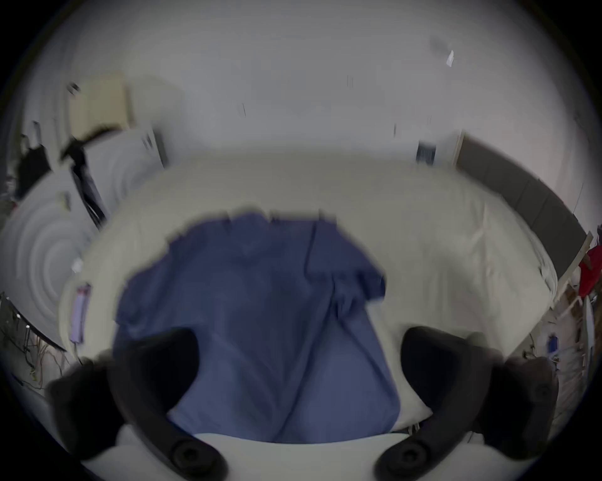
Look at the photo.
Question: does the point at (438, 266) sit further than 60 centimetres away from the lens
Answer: Nope

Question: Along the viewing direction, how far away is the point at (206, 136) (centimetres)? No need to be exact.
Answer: 99

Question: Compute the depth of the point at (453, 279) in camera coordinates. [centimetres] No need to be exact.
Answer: 32

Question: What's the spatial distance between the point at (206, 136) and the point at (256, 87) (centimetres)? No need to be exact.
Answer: 48

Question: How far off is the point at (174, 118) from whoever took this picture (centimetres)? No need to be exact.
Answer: 85

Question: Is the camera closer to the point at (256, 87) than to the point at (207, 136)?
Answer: Yep

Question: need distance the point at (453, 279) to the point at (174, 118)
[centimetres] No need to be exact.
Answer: 168

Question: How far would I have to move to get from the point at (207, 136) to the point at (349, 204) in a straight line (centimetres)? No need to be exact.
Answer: 112

